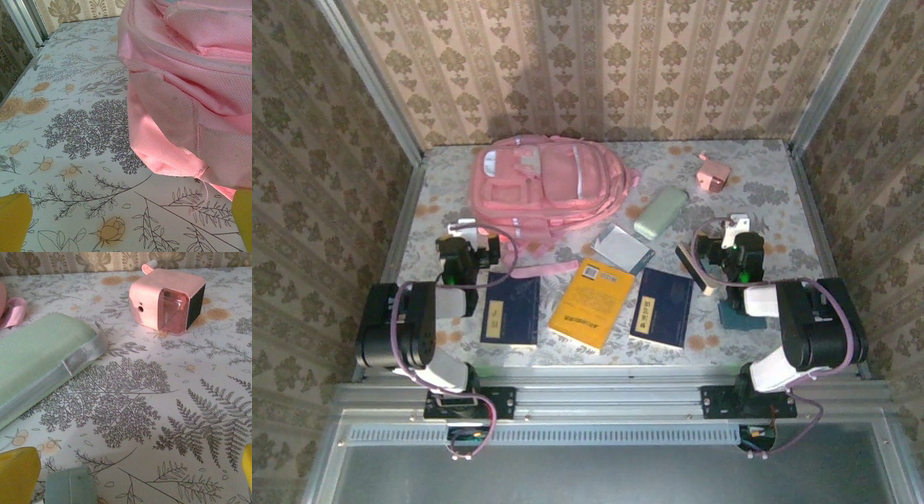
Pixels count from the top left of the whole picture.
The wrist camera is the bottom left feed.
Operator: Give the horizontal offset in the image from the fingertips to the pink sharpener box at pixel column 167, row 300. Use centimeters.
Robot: 3.3 centimeters right
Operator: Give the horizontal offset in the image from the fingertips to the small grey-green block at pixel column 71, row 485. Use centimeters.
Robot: 4.2 centimeters left
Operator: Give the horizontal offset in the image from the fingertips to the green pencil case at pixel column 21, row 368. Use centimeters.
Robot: 10.2 centimeters left
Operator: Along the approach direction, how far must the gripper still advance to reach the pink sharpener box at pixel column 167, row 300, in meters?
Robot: 0.179 meters
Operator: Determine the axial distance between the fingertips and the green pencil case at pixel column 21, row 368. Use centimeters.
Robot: 9.5 centimeters
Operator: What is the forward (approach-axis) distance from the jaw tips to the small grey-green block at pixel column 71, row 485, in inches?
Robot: 0.6 inches
